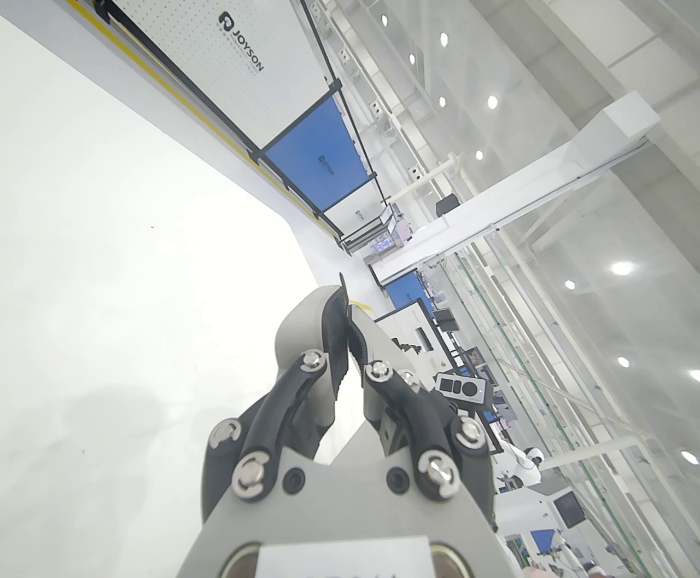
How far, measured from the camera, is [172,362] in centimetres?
23.9

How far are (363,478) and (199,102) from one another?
2668 mm

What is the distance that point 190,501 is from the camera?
196mm

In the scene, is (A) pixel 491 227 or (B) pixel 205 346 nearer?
(B) pixel 205 346

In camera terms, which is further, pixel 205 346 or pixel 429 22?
pixel 429 22

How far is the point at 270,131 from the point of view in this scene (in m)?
2.13

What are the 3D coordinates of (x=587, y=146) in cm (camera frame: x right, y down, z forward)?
(259.5, -171.5, 259.3)

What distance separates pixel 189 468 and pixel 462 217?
4027mm

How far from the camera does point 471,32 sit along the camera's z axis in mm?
3734

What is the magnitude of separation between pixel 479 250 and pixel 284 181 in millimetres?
4328

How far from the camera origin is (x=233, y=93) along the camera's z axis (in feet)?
5.89

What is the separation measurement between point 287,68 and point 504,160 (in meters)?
4.11

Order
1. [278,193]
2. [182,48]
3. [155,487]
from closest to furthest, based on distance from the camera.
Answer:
[155,487], [182,48], [278,193]

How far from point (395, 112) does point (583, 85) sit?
365.4cm

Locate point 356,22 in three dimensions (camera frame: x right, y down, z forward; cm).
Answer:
(20.2, -629.9, 538.2)

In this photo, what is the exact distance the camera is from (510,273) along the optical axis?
15.593 ft

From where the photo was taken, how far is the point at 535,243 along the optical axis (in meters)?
4.48

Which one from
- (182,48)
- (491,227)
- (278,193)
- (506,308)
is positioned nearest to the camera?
(182,48)

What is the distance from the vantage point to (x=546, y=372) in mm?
4791

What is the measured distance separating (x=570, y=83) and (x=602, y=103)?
49.5 cm

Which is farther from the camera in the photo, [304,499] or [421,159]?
[421,159]

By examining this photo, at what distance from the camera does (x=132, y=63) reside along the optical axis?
4.485 feet

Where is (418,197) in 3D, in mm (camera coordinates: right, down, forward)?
(1547, -2315, 5267)
